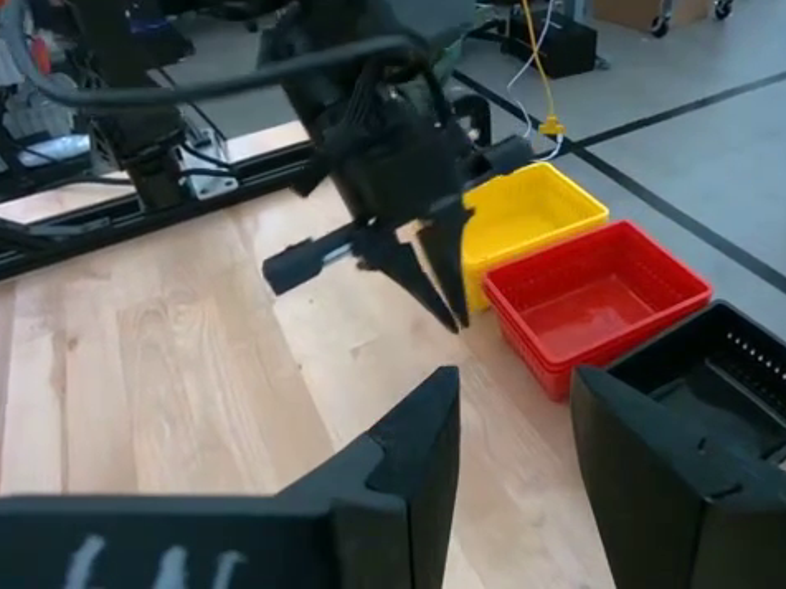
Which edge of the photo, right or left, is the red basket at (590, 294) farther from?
left
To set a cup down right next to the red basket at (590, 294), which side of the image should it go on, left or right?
right
